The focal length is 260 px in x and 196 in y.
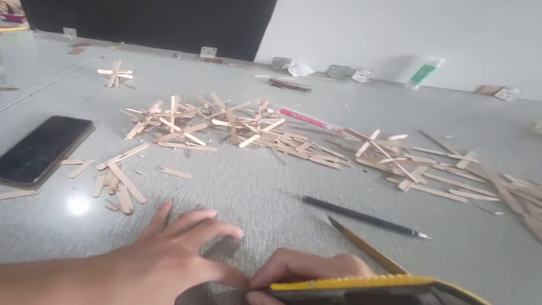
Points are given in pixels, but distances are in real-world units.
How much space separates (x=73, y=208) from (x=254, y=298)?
20.7 centimetres

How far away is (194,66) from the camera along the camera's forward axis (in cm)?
64.3

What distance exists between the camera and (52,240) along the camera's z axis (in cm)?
22.0

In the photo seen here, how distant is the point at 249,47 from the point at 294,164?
51.8 centimetres

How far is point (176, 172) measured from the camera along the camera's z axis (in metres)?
0.34

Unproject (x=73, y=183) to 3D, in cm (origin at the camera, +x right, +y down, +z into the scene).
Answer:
(-23.6, 5.8, 26.8)

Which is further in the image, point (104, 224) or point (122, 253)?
point (104, 224)

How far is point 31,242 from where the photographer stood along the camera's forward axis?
210 millimetres

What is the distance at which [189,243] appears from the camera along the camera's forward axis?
23.1 cm

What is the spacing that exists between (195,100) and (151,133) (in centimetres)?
15.4

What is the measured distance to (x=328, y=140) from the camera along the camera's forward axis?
1.678 ft

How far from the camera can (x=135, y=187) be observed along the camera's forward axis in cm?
29.9

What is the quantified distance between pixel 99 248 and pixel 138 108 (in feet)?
0.99

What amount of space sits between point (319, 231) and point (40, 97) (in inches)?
21.08

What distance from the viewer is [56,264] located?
15.8 cm

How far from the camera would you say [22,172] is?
0.806 feet

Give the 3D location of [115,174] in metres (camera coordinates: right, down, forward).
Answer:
(-0.196, 0.044, 0.300)

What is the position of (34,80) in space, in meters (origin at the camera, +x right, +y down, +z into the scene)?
(-0.487, -0.198, 0.396)

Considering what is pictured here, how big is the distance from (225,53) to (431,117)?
523mm
